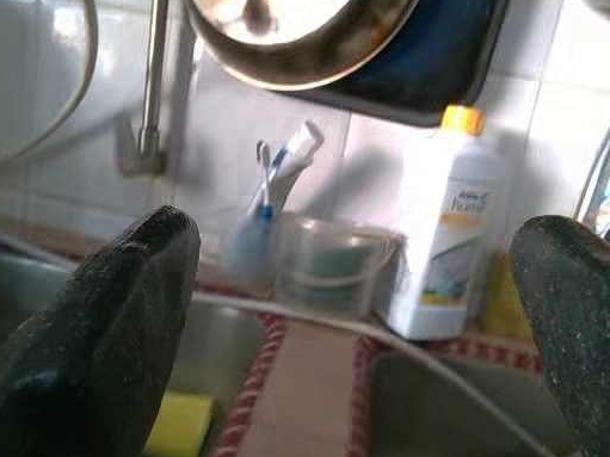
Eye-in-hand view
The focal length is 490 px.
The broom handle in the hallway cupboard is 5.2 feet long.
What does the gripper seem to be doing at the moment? It seems to be reaching forward with its jaws open and empty, though the exact task isn't clear.
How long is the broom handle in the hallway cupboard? The broom handle is 5.2 feet long.
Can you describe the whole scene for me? Two dark gripper fingers frame a view of what looks like a double sink against a pale tiled wall. On the ledge behind it are a white bottle with an orange cap, a clear plastic container and a bluish holder with brushes in it. A round metal pan or similar vessel hangs above, with a dark tray-like item behind it, and something yellow lies in the left basin.
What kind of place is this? It looks like a kitchen sink area with a tiled wall behind it.
How much distance separates the camera from the pan at (303, 0)? Roughly is fine. ~43 cm
